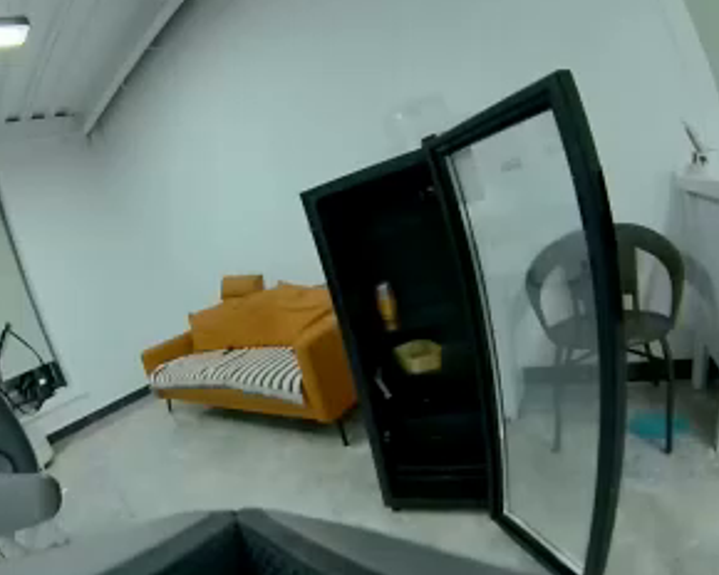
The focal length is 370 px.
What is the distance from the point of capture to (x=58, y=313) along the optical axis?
8.288ft

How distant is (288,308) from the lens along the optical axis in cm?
202.4

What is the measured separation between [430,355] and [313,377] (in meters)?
0.585

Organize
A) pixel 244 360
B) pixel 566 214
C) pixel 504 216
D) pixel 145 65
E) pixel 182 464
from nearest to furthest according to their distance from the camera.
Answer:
pixel 566 214 < pixel 504 216 < pixel 182 464 < pixel 244 360 < pixel 145 65

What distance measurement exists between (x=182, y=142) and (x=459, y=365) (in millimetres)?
2333

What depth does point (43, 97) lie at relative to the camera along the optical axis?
228.8cm

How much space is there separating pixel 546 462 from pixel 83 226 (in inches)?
145.04

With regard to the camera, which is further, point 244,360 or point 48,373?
point 48,373

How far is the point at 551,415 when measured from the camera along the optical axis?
0.797m

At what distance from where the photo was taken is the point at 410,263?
4.156 feet

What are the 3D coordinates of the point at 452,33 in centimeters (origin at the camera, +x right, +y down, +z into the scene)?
(42.3, -100.4, 143.8)

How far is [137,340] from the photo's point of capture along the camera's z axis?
3068 millimetres

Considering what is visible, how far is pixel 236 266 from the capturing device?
7.927 feet

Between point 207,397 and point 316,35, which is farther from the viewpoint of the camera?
point 207,397

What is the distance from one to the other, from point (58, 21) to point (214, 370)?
2.534m

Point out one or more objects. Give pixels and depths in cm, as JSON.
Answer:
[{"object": "fridge", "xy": [405, 345], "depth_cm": 123.3}]

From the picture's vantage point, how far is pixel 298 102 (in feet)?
6.153

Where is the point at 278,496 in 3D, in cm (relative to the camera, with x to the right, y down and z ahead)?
(-27.4, 81.8, 131.3)
